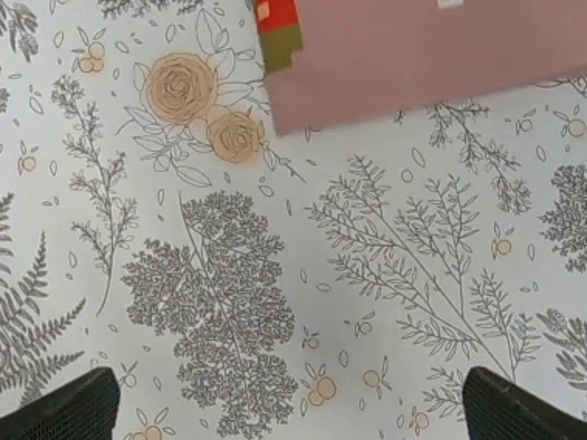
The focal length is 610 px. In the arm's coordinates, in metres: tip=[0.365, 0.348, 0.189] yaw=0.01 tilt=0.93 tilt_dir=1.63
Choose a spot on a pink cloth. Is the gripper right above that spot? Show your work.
Pink cloth: pixel (564, 0)
Spot straight below the gripper: (314, 357)
Error right in the picture ≈ 0.129 m
Error up in the picture ≈ 0.184 m
Picture right, in the arm's axes = (cos(yaw), sin(yaw)) = (cos(0.01), sin(0.01)) = (1.000, 0.010)
Picture up, in the arm's axes = (-sin(yaw), cos(yaw)) = (-0.010, 1.000)
Move = error right × picture right + error up × picture up = 0.129 × (1.000, 0.010) + 0.184 × (-0.010, 1.000) = (0.127, 0.185) m
Goal = tip + move = (0.365, 0.348) + (0.127, 0.185) = (0.492, 0.533) m
Length of the move = √(0.127² + 0.185²) = 0.224 m
Lined up (within 0.02 m)? 0.224 ≥ 0.02, so no
